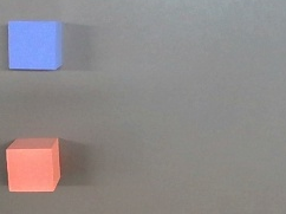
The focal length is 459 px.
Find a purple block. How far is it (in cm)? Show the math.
Position in the image: (36, 46)
Edges: (7, 45), (61, 45)
Size in the image = 61 - 7 = 54 px
Actual size: about 6.9 cm
Distance = focal length * actual size / size in the image = 459 * 6.9 / 54 = 58.7 cm
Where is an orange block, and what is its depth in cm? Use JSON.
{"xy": [33, 164], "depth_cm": 60.9}
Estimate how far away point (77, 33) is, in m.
0.630
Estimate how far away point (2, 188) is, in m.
0.687
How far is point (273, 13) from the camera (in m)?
0.611
